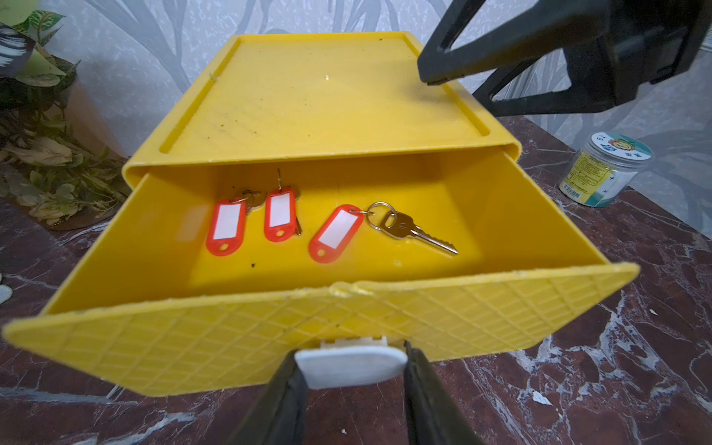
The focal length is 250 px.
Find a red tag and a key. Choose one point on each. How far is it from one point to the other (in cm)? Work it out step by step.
Red tag: at (330, 241), depth ≈ 16.5 cm
Key: at (404, 229), depth ≈ 17.0 cm
Offset in the image plane ≈ 5.0 cm
Depth offset = 17.0 − 16.5 = 0.5 cm
Total distance = √(offset in the image plane² + depth offset²) = √(5.0² + 0.5²) = 5.0 cm
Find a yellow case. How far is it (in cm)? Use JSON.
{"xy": [169, 319], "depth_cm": 7.2}
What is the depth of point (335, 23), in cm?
49.8
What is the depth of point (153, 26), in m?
0.424
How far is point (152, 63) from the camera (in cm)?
45.5
